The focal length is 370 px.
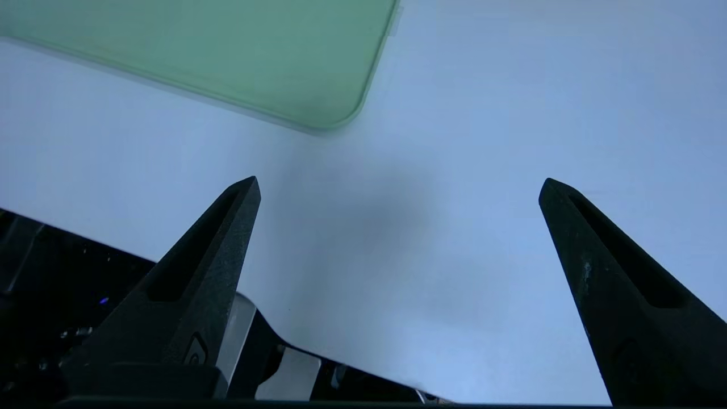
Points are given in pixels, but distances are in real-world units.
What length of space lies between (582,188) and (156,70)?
380 millimetres

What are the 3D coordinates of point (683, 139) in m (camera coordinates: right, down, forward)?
(0.267, -0.057, 0.307)

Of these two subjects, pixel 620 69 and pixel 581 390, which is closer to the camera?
pixel 581 390

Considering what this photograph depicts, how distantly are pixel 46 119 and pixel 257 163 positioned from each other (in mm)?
193

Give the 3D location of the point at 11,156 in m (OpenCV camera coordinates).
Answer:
(-0.306, -0.044, 0.315)

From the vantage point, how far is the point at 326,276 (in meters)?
0.293

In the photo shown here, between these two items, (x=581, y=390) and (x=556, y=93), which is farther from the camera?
(x=556, y=93)

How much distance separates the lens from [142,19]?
0.333 meters

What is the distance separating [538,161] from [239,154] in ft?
0.822

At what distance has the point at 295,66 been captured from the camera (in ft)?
1.057

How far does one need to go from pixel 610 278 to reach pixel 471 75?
275mm

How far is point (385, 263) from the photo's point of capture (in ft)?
0.964

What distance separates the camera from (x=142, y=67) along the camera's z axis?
325 mm

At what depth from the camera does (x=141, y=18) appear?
13.11 inches

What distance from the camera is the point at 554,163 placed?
30.5 centimetres

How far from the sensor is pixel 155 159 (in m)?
0.312

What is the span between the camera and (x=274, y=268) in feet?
0.969

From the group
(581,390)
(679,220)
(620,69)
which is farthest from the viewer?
(620,69)

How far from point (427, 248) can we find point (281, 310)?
0.413 ft

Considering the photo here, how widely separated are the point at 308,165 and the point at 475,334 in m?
0.189

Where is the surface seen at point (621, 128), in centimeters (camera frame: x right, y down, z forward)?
(21.6, -6.7, 31.0)

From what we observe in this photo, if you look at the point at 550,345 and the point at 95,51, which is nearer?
the point at 550,345

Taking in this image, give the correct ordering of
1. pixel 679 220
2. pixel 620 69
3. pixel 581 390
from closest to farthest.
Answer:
1. pixel 581 390
2. pixel 679 220
3. pixel 620 69
